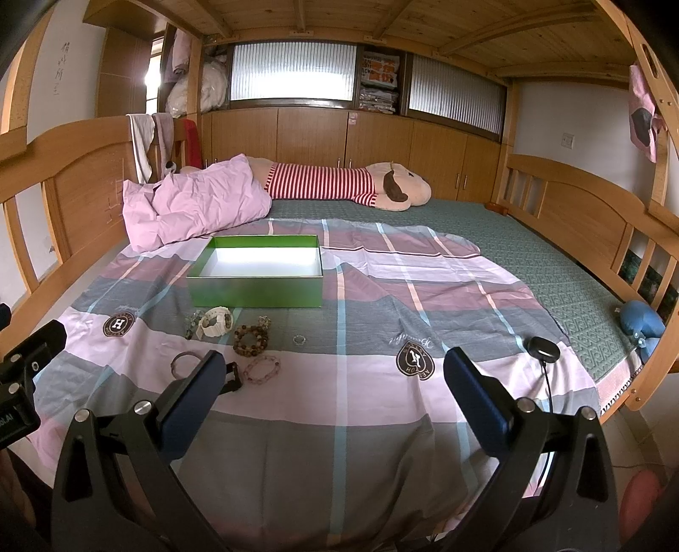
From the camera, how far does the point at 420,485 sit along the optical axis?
218 mm

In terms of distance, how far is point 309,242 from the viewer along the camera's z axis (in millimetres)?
657

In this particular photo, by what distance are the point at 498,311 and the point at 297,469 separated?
54.3cm

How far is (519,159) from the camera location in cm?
120.9

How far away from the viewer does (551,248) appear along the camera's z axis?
0.994 meters

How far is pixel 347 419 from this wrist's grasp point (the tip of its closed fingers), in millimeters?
243

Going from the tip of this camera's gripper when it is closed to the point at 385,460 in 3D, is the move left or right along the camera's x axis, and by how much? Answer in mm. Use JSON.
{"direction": "right", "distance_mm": 61}

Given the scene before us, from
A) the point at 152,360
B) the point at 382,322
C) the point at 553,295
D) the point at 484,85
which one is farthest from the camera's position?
the point at 484,85

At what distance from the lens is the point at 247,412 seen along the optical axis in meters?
0.309

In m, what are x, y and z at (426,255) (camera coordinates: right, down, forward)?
(0.280, -0.066, 0.771)

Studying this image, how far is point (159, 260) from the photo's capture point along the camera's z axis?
626 millimetres

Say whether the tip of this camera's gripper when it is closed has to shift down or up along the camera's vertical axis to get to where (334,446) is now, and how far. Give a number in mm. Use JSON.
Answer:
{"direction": "down", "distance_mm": 176}

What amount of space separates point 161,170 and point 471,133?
173.7 centimetres

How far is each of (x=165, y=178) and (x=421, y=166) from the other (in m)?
1.332

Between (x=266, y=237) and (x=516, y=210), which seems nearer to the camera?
(x=266, y=237)

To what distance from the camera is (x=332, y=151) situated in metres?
1.327

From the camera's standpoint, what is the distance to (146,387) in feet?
0.991

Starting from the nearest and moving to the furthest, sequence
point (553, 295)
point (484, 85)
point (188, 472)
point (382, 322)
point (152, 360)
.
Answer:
point (188, 472) < point (152, 360) < point (382, 322) < point (553, 295) < point (484, 85)

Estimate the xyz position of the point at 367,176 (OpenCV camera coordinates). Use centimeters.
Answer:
(15.3, -48.3, 119.7)

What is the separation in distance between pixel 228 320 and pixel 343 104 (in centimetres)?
134.7

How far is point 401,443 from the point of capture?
28.1cm

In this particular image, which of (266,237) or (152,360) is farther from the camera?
(266,237)

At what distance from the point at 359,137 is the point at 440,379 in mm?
1316

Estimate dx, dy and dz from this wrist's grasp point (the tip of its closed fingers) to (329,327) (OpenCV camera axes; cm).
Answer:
(-1.2, 5.6, 34.8)

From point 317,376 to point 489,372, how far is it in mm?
298

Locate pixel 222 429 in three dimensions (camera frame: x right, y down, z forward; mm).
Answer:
(-149, 202, 279)

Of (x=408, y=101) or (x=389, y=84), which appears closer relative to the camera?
(x=408, y=101)
